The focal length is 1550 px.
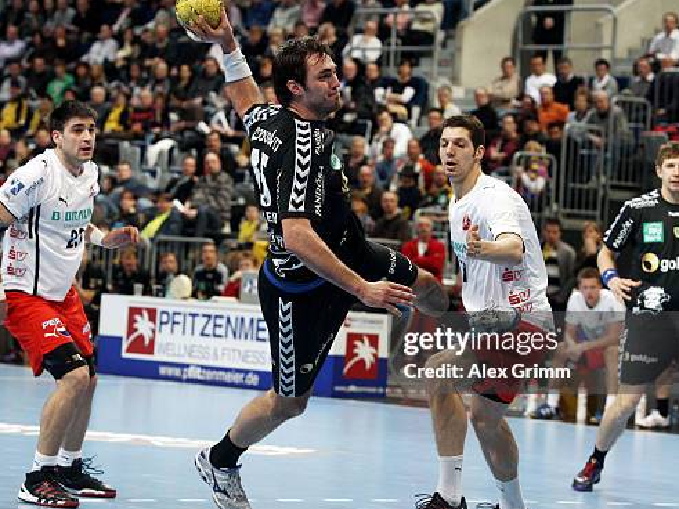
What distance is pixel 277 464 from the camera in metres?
10.8

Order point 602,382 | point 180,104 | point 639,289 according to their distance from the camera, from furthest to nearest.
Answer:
1. point 180,104
2. point 602,382
3. point 639,289

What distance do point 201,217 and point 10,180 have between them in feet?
40.4

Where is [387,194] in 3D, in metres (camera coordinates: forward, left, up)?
(18.91, -0.59, 0.73)

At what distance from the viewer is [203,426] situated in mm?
13368

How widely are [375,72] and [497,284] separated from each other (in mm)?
14908

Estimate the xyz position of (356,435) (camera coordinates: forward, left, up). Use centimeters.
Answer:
(1334, -14, -155)

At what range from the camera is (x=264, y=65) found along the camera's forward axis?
2373 centimetres

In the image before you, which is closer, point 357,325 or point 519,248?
point 519,248

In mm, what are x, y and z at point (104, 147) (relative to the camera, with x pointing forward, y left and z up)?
(24893, 3774, 1721)

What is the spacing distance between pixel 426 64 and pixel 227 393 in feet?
29.3

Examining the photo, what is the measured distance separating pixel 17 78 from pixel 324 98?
22.4m

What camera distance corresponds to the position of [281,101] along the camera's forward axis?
755 cm

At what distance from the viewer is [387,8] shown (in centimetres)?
2478

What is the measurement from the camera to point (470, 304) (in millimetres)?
8209

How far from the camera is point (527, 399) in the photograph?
16.3 m

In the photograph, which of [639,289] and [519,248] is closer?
[519,248]

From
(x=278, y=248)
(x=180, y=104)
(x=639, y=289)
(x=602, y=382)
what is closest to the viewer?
(x=278, y=248)

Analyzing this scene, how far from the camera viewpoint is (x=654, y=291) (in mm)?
10375

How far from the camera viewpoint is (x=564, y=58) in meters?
21.3

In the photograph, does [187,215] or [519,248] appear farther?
[187,215]

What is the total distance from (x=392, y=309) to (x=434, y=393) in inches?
45.8

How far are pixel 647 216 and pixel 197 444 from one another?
151 inches
